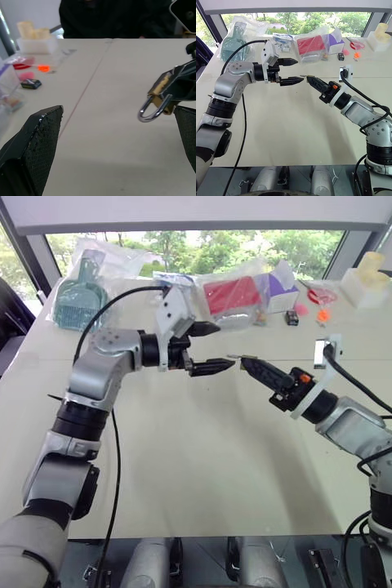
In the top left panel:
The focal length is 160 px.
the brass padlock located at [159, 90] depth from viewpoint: 10.6 cm
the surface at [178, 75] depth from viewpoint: 10.5 cm
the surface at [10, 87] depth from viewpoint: 36.7 cm
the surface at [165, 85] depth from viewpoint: 10.7 cm
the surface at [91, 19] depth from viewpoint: 80.9 cm
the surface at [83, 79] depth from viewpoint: 42.4 cm
